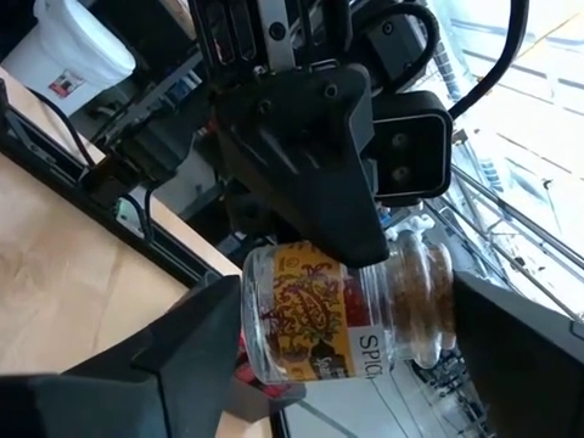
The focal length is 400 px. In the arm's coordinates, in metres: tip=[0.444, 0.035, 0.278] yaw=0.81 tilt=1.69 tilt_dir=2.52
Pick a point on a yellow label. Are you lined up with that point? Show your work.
Yellow label: pixel (309, 332)
Spot straight below the gripper: (341, 287)
Gap right in the picture ≈ 0.001 m
Gap up in the picture ≈ -0.010 m
Picture right, in the arm's axes = (cos(yaw), sin(yaw)) = (cos(0.81), sin(0.81)) = (0.689, 0.724)
Picture up, in the arm's axes = (-sin(yaw), cos(yaw)) = (-0.724, 0.689)
Move = gap right × picture right + gap up × picture up = 0.001 × (0.689, 0.724) + (-0.010) × (-0.724, 0.689) = (0.008, -0.006) m
Target = tip + move = (0.444, 0.035) + (0.008, -0.006) = (0.452, 0.029) m
Distance to move = √(0.008² + (-0.006)²) = 0.010 m
Lined up (within 0.02 m)? 0.010 < 0.02, so yes
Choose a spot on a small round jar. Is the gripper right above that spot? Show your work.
Small round jar: pixel (340, 320)
Spot straight below the gripper: (341, 287)
Gap right in the picture ≈ 0.003 m
Gap up in the picture ≈ -0.011 m
Picture right, in the arm's axes = (cos(yaw), sin(yaw)) = (cos(0.81), sin(0.81)) = (0.689, 0.724)
Picture up, in the arm's axes = (-sin(yaw), cos(yaw)) = (-0.724, 0.689)
Move = gap right × picture right + gap up × picture up = 0.003 × (0.689, 0.724) + (-0.011) × (-0.724, 0.689) = (0.010, -0.005) m
Target = tip + move = (0.444, 0.035) + (0.010, -0.005) = (0.454, 0.030) m
Distance to move = √(0.010² + (-0.005)²) = 0.011 m
Lined up (within 0.02 m)? 0.011 < 0.02, so yes
